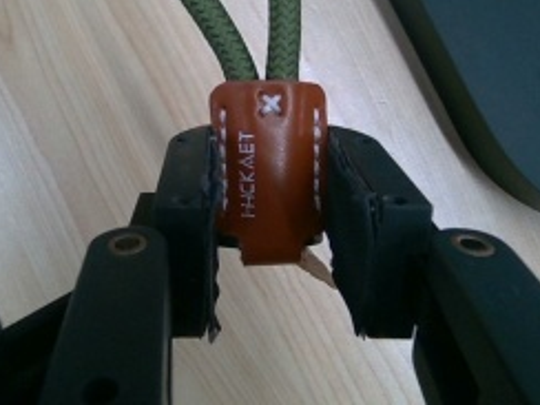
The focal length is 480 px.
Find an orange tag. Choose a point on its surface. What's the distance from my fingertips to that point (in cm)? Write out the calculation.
Where the fingertips would meet: pixel (267, 167), depth ≈ 11.2 cm
Orange tag: pixel (266, 111), depth ≈ 8.3 cm
Forward = object depth - fingertip depth = 8.3 - 11.2 = -2.9 cm
Right of the fingertips ≈ -0.2 cm
Down from the fingertips ≈ -1.1 cm
Distance = √(forward² + right² + down²) = √((-2.9)² + (-0.2)² + (-1.1)²) = 3.1 cm
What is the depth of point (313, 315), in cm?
23.0
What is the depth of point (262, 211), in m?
0.085
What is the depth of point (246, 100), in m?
0.083
